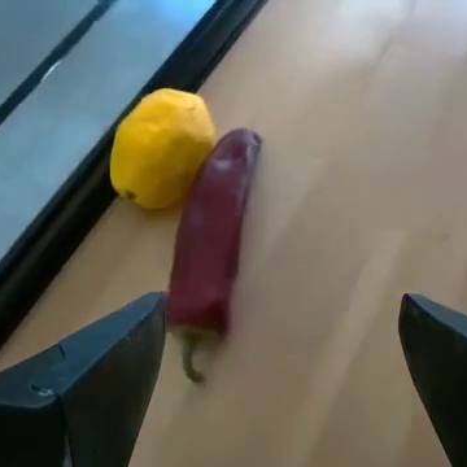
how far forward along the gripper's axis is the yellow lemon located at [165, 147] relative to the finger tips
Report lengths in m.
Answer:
around 0.116 m
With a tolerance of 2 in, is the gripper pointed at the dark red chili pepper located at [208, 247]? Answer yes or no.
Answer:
yes
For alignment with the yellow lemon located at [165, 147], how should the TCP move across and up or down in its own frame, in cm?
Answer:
left by 5.2 cm; up by 2.6 cm
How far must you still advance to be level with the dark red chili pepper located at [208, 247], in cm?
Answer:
around 8.0 cm
